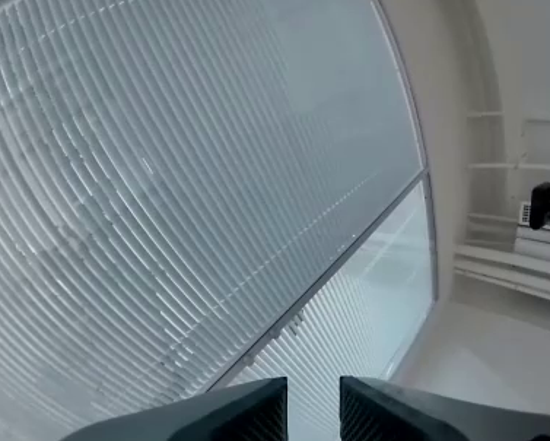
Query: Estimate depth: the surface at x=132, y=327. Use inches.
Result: 15.8in
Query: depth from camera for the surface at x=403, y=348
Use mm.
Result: 1106mm
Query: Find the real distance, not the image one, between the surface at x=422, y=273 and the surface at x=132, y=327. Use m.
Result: 1.436m
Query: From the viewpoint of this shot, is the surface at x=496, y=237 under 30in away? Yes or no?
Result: no
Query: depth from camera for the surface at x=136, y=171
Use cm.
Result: 41.7cm
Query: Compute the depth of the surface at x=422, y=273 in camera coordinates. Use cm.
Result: 114.6cm
